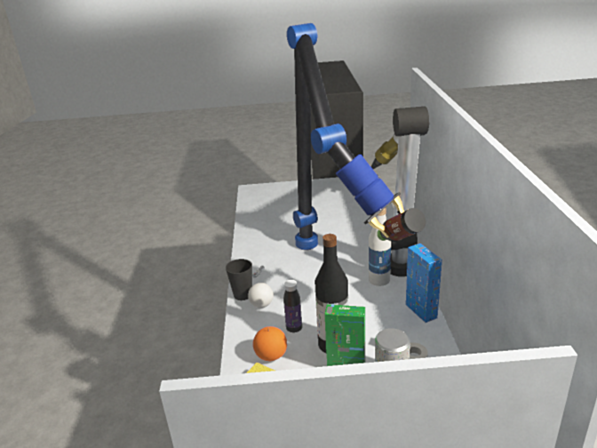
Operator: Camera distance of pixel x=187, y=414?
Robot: 0.77 m
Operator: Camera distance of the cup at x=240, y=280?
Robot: 1.44 m
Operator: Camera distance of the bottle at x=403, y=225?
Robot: 1.15 m
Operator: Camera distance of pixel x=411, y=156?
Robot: 1.34 m
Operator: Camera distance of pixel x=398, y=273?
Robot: 1.53 m
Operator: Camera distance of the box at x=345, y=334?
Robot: 1.17 m
